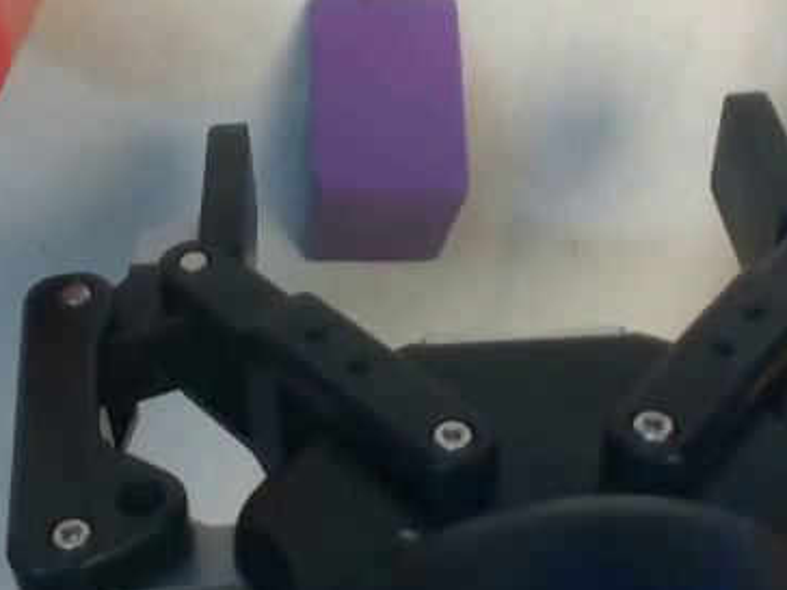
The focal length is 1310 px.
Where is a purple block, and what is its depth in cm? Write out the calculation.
Position in the image: (388, 119)
Edge pixels: (310, 127), (465, 127)
Size in pixels = 465 - 310 = 155 px
Physical size ≈ 2.9 cm
Depth = focal length · physical size / size in pixels = 1310 · 2.9 / 155 = 24.5 cm
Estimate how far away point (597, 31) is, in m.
0.261
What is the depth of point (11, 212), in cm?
27.5
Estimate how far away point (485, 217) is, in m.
0.281
